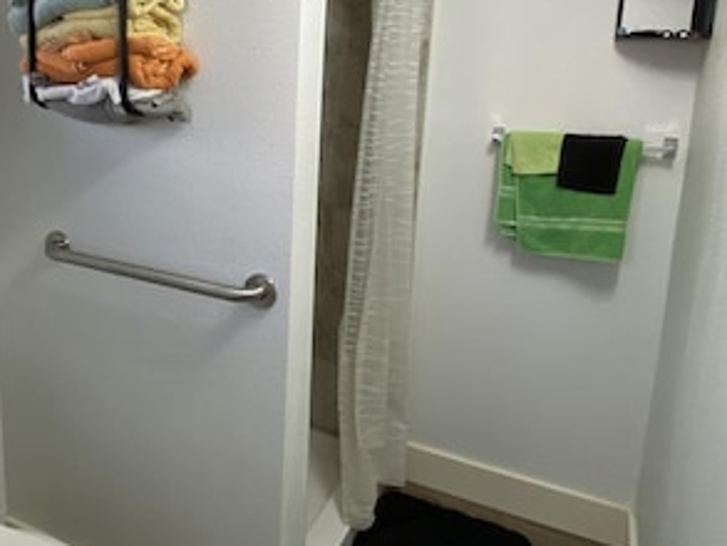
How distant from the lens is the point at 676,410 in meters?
1.61

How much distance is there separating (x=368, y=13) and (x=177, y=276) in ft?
3.86

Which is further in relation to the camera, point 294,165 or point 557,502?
point 557,502

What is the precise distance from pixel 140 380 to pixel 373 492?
2.93ft

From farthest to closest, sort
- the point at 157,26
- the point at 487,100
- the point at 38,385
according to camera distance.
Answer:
the point at 487,100, the point at 38,385, the point at 157,26

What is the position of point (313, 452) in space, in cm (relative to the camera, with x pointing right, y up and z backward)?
(-22, -66, -251)

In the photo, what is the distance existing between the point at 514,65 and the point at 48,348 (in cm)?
162

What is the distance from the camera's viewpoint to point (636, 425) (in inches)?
87.0

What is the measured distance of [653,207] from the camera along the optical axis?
79.4 inches

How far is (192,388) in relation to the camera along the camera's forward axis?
4.94ft

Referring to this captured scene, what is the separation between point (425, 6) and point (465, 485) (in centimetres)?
164

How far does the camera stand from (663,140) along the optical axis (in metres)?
1.94

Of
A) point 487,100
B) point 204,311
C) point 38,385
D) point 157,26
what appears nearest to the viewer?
point 157,26

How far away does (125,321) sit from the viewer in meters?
1.52

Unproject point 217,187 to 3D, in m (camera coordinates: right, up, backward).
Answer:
(-0.33, 0.19, -1.33)

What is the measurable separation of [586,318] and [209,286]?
1.29 m

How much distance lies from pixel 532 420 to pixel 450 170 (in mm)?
866

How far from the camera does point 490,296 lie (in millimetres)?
2228

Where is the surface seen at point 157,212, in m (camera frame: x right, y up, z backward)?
(-0.48, 0.14, -1.40)

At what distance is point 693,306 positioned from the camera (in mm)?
1539

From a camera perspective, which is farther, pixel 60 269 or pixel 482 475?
pixel 482 475

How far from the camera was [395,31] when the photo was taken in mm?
1751

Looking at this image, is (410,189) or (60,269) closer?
(60,269)
